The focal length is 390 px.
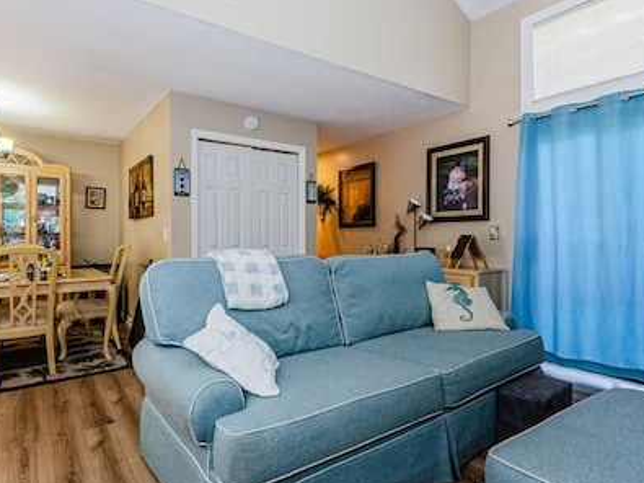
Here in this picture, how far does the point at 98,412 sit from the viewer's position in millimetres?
2307

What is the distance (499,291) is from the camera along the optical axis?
12.8ft

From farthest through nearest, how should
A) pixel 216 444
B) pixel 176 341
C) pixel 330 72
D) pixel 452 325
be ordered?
1. pixel 330 72
2. pixel 452 325
3. pixel 176 341
4. pixel 216 444

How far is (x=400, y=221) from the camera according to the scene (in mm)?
4769

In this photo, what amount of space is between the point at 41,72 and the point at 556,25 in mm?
4298

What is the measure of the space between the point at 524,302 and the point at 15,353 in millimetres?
4565

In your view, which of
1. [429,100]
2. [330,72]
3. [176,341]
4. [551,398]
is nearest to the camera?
[176,341]

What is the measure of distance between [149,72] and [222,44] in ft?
2.59

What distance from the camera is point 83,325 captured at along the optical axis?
4.10m

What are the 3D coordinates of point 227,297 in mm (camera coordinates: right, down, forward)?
(-483, 276, 1886)

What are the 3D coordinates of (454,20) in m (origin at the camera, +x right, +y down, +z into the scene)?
(1.26, -2.19, 3.93)

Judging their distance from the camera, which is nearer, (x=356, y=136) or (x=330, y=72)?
(x=330, y=72)

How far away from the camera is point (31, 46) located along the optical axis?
240cm

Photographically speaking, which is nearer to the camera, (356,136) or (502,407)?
(502,407)

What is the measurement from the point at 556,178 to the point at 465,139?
39.6 inches

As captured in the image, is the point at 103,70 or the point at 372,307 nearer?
the point at 372,307

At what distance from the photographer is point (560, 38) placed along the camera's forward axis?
3.48m

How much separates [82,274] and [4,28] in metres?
2.13

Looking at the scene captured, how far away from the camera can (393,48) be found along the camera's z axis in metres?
3.37

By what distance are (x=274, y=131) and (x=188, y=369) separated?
124 inches

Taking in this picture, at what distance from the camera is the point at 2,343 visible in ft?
11.6

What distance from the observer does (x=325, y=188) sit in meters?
5.73

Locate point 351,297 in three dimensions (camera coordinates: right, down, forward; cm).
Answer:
(15, 33, 235)
